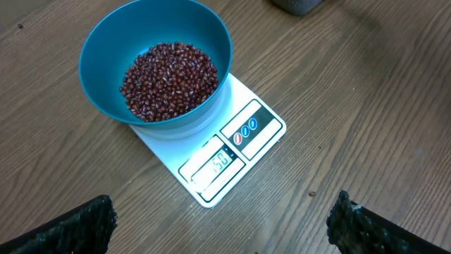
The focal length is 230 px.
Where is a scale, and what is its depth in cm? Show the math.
Location: (208, 151)
Opposite edges: (169, 169), (249, 89)
Size in the image = √((249 − 169)² + (169 − 89)²) = 113 px
Real size ≈ 15.0 cm
Distance from the camera = focal length × real size ÷ size in the image = 230 × 15.0 ÷ 113 = 30.5 cm
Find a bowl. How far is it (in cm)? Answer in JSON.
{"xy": [149, 22], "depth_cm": 29.7}
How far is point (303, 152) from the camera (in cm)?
30.8
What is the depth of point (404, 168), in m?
0.298
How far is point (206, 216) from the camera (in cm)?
28.3
